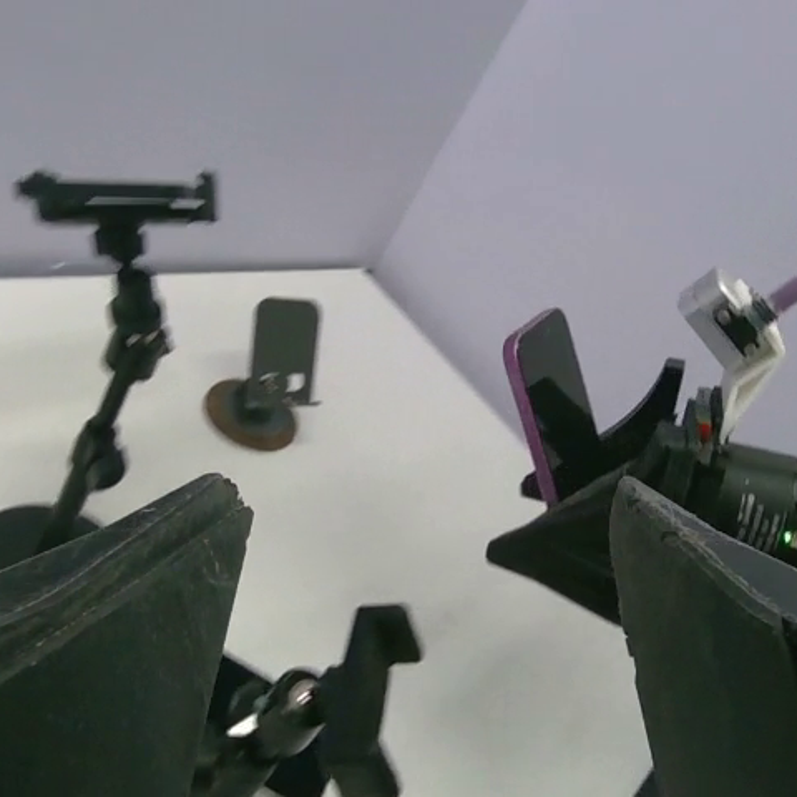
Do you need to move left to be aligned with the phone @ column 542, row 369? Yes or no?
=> no
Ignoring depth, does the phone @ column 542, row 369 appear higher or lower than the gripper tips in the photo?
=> higher
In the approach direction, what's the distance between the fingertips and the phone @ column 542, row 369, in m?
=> 0.151 meters
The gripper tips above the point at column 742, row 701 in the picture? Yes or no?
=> yes
